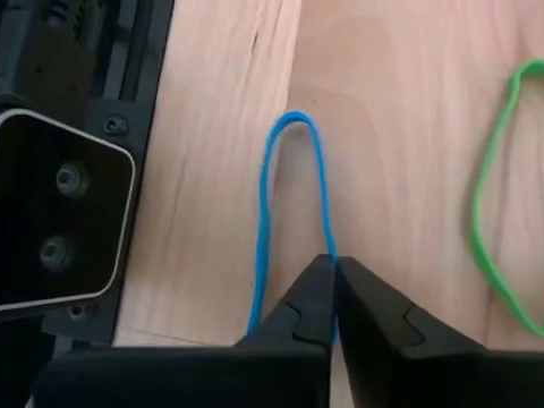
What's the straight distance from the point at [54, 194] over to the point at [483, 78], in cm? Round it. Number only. 12
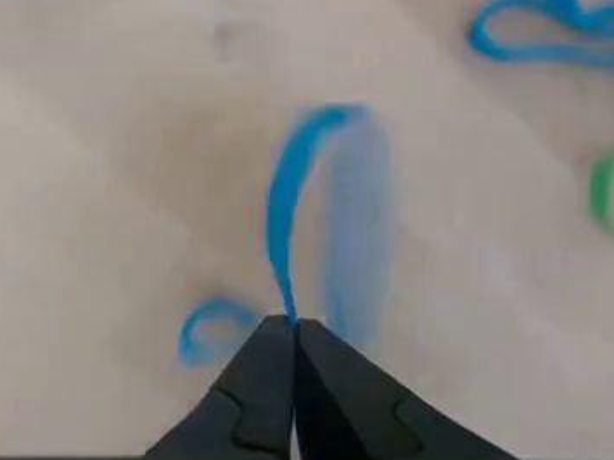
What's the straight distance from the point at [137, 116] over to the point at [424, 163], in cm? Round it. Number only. 9
